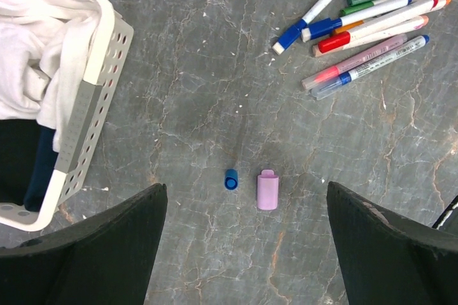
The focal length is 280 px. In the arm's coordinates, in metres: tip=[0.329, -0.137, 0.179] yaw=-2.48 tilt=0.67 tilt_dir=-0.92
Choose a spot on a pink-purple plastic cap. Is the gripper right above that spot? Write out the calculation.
Pink-purple plastic cap: at (268, 179)
Spot straight below the gripper: (244, 139)
Gap right in the picture ~ 0.026 m
Gap up in the picture ~ -0.043 m
Picture right, in the arm's axes = (cos(yaw), sin(yaw)) = (cos(-2.48), sin(-2.48)) = (-0.789, -0.614)
Picture up, in the arm's axes = (-sin(yaw), cos(yaw)) = (0.614, -0.789)
Move = gap right * picture right + gap up * picture up = 0.026 * (-0.789, -0.614) + (-0.043) * (0.614, -0.789) = (-0.047, 0.018) m
Goal = tip + move = (0.329, -0.137) + (-0.047, 0.018) = (0.282, -0.119) m
Distance to move = sqrt((-0.047)**2 + 0.018**2) = 0.050 m
Lined up (within 0.02 m)? 0.050 >= 0.02, so no
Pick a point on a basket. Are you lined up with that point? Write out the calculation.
Basket: at (0, 212)
Spot straight below the gripper: (244, 139)
Gap right in the picture ~ -0.215 m
Gap up in the picture ~ -0.050 m
Picture right, in the arm's axes = (cos(yaw), sin(yaw)) = (cos(-2.48), sin(-2.48)) = (-0.789, -0.614)
Picture up, in the arm's axes = (-sin(yaw), cos(yaw)) = (0.614, -0.789)
Move = gap right * picture right + gap up * picture up = -0.215 * (-0.789, -0.614) + (-0.050) * (0.614, -0.789) = (0.139, 0.171) m
Goal = tip + move = (0.329, -0.137) + (0.139, 0.171) = (0.468, 0.034) m
Distance to move = sqrt(0.139**2 + 0.171**2) = 0.220 m
Lined up (within 0.02 m)? 0.220 >= 0.02, so no
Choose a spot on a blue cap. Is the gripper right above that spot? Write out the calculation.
Blue cap: at (230, 176)
Spot straight below the gripper: (244, 139)
Gap right in the picture ~ -0.016 m
Gap up in the picture ~ -0.037 m
Picture right, in the arm's axes = (cos(yaw), sin(yaw)) = (cos(-2.48), sin(-2.48)) = (-0.789, -0.614)
Picture up, in the arm's axes = (-sin(yaw), cos(yaw)) = (0.614, -0.789)
Move = gap right * picture right + gap up * picture up = -0.016 * (-0.789, -0.614) + (-0.037) * (0.614, -0.789) = (-0.010, 0.039) m
Goal = tip + move = (0.329, -0.137) + (-0.010, 0.039) = (0.319, -0.098) m
Distance to move = sqrt((-0.010)**2 + 0.039**2) = 0.040 m
Lined up (within 0.02 m)? 0.040 >= 0.02, so no
